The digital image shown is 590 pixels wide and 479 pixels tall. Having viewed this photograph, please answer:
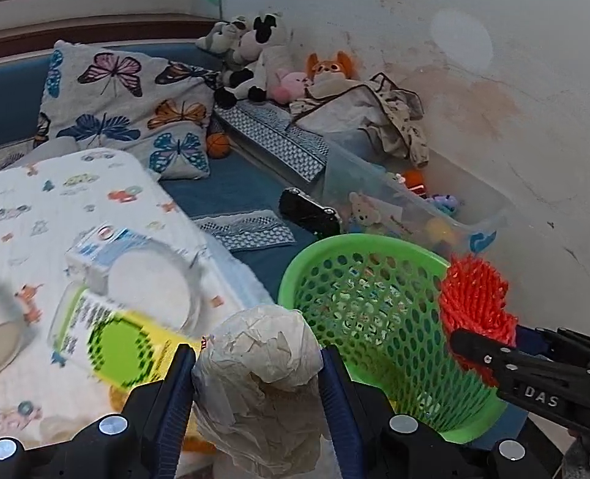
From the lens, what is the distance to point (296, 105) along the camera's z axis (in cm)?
112.9

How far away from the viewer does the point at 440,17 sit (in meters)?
0.852

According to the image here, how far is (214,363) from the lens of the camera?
4.04 inches

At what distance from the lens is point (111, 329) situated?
0.217 m

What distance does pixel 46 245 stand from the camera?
34.3cm

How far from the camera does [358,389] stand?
0.095 m

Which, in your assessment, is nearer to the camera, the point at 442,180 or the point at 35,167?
the point at 35,167

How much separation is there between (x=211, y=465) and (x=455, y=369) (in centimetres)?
34.0

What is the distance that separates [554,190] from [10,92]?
156.1 cm

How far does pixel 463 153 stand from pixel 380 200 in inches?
12.66

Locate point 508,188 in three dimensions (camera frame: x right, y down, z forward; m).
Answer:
(0.553, -0.136, 0.857)

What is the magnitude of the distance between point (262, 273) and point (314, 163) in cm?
37.8

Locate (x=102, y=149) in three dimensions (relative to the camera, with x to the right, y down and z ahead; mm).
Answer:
(-304, -149, 536)

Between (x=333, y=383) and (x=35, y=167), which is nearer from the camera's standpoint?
(x=333, y=383)

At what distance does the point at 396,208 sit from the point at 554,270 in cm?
46.3

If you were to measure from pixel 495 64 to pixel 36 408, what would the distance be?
42.32 inches

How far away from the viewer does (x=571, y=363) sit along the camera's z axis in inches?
8.43

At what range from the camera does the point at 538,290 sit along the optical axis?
0.833 m

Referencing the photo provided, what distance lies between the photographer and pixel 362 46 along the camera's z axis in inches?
42.49

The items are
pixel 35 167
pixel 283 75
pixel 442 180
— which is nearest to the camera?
pixel 35 167

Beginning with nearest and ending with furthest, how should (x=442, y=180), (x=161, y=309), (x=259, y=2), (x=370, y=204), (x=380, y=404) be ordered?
(x=380, y=404), (x=161, y=309), (x=370, y=204), (x=442, y=180), (x=259, y=2)

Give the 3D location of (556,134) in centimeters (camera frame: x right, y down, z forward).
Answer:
(63.2, -25.7, 71.9)
